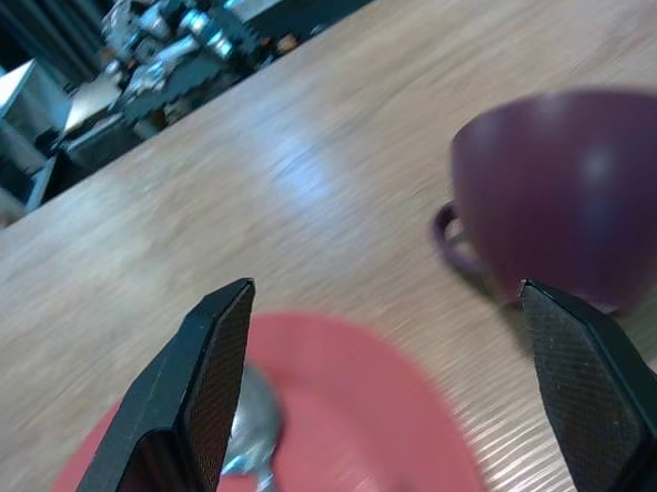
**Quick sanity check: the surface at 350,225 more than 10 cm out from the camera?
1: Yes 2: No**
1: Yes

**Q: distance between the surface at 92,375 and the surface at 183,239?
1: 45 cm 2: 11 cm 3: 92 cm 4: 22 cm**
2: 11 cm

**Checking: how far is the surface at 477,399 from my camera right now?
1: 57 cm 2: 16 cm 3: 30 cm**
2: 16 cm

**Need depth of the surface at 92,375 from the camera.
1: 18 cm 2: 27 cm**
2: 27 cm

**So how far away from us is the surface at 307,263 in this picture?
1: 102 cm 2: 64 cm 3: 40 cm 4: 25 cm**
4: 25 cm

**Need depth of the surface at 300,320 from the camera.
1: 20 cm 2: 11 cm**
1: 20 cm

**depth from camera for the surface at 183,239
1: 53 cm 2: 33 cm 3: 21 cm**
2: 33 cm

